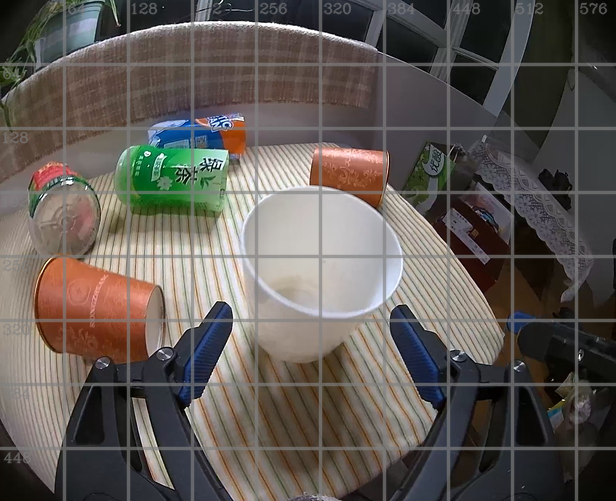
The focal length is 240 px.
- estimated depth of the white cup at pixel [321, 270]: 165 mm
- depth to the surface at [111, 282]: 102 mm
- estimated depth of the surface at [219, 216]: 231 mm
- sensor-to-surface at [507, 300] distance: 583 mm
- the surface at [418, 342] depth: 81 mm
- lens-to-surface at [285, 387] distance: 139 mm
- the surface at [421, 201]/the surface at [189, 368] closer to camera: the surface at [189, 368]
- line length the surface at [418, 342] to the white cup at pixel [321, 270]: 93 mm
